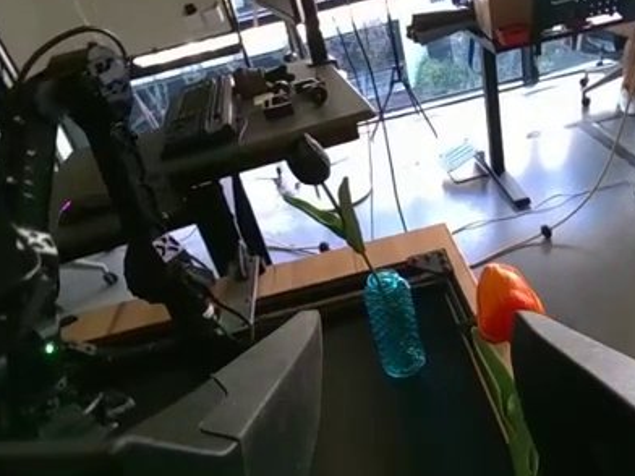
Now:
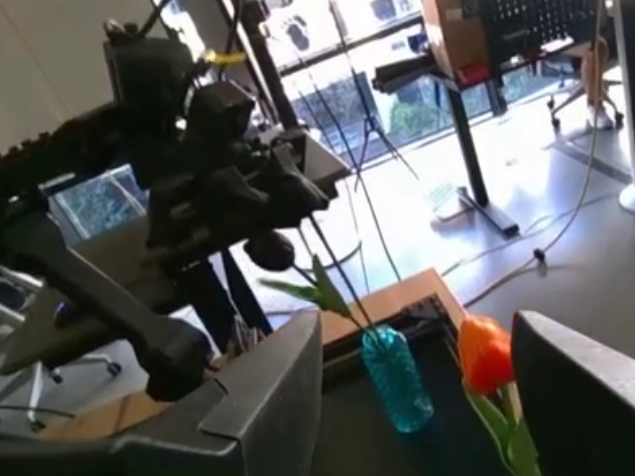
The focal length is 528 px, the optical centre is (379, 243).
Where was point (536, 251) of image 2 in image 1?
[544, 228]
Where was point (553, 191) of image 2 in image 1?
[571, 170]
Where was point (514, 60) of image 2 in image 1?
[557, 28]
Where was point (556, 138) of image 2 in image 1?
[583, 117]
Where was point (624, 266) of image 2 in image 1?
[629, 255]
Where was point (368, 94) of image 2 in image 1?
[399, 44]
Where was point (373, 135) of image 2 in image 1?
[398, 86]
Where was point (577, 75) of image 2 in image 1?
[617, 55]
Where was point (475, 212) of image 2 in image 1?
[489, 179]
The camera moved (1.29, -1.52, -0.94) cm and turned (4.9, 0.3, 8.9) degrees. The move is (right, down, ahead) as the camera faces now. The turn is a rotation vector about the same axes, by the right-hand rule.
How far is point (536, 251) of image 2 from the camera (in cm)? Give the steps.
Same point in image 1: (544, 228)
Lens distortion: small
Corrected for the turn = (544, 228) rotated by (-4.9, -0.3, -8.9) degrees = (540, 248)
Shift in x = 540 - 536 = 4 px, too small to triangulate
Estimated depth ≈ 240.1 cm
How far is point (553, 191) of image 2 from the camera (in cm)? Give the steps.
Same point in image 1: (571, 170)
Lens distortion: small
Corrected for the turn = (571, 170) rotated by (-4.9, -0.3, -8.9) degrees = (556, 187)
Shift in y = 187 - 191 = -4 px, too small to triangulate
Estimated depth ≈ 283.6 cm
